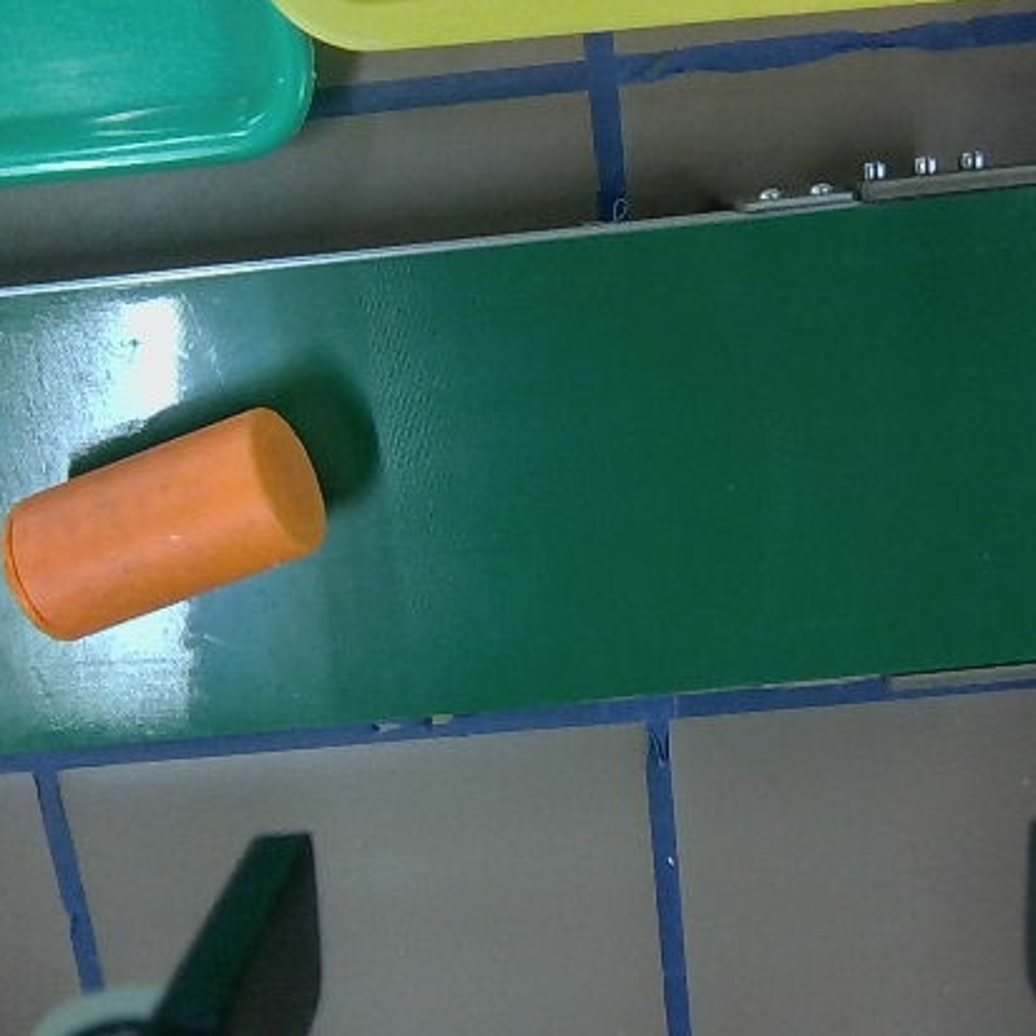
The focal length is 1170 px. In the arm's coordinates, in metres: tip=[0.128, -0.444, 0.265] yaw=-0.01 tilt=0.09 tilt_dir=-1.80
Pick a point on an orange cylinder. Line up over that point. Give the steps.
Orange cylinder: pixel (162, 526)
Where the gripper would land: (630, 490)
Offset right in the image: about -0.138 m
Offset up in the image: about -0.004 m
Image right, in the arm's axes = (cos(yaw), sin(yaw)) = (cos(-0.01), sin(-0.01)) = (1.000, -0.010)
Image up, in the arm's axes = (-sin(yaw), cos(yaw)) = (0.010, 1.000)
Move = offset right * image right + offset up * image up = -0.138 * (1.000, -0.010) + (-0.004) * (0.010, 1.000) = (-0.138, -0.003) m
Goal = tip + move = (0.128, -0.444) + (-0.138, -0.003) = (-0.010, -0.447) m
Distance to move = sqrt((-0.138)^2 + (-0.003)^2) = 0.138 m
Lined up before moving (within 0.02 m)? 0.138 >= 0.02, so no
